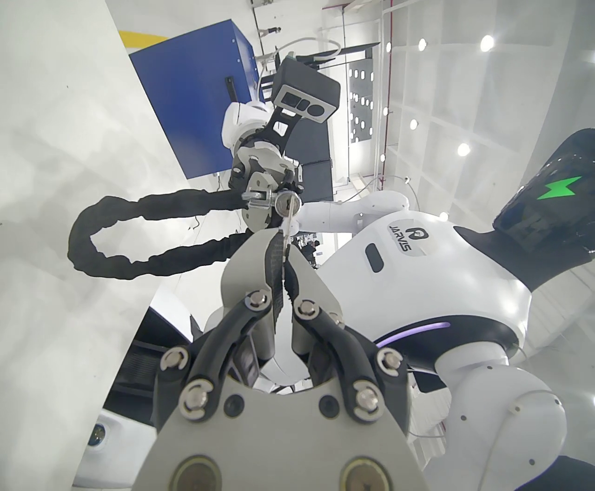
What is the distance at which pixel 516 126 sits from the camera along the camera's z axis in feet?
9.681

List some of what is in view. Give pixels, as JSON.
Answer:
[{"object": "small silver key", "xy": [287, 221]}]

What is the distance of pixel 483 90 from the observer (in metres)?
3.301

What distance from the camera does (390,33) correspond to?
16.326 ft

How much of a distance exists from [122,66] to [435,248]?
0.688m

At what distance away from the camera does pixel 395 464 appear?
46 mm

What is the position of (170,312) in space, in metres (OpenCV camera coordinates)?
(-0.430, 0.238, 0.831)

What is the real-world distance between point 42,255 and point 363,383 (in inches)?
13.90

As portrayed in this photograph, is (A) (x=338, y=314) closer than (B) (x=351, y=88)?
Yes

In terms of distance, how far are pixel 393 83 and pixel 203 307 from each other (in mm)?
6771

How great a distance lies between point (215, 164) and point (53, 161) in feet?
1.871

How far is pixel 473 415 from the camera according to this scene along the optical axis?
23.4 centimetres

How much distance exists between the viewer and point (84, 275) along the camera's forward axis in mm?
288

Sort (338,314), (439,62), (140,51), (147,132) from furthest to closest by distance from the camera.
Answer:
(439,62) > (140,51) > (147,132) > (338,314)

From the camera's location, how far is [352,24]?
5.107m

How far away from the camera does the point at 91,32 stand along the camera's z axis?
34.4cm

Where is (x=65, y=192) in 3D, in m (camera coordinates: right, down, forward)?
(-0.291, -0.076, 0.278)
